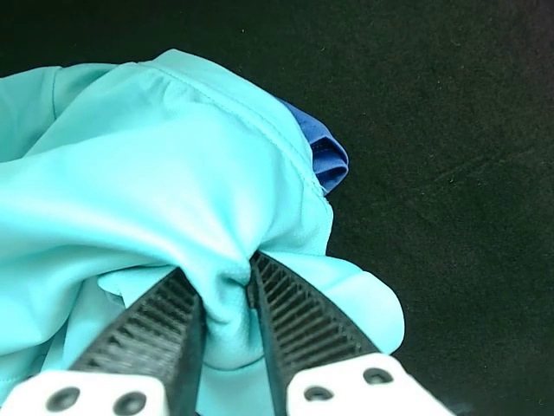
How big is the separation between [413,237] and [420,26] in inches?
4.96

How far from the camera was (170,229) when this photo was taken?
0.116 meters

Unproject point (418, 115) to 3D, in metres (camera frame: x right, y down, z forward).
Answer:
(0.091, -0.052, 0.237)

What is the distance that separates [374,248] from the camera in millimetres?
242

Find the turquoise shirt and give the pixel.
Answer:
(157,165)

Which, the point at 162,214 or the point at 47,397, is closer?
the point at 47,397

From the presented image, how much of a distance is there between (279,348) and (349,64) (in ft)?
0.631

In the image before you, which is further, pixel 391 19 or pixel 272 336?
pixel 391 19

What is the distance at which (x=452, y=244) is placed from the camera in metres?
0.240

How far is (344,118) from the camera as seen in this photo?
0.239 meters

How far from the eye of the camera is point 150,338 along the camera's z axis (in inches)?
3.56

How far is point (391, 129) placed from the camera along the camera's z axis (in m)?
0.238

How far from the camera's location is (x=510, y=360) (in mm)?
245

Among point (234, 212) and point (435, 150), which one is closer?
point (234, 212)

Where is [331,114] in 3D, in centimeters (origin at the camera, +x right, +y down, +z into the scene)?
(3.9, -5.3, 23.9)

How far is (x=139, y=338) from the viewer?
90 mm

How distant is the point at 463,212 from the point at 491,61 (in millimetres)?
91

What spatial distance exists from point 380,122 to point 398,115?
11mm
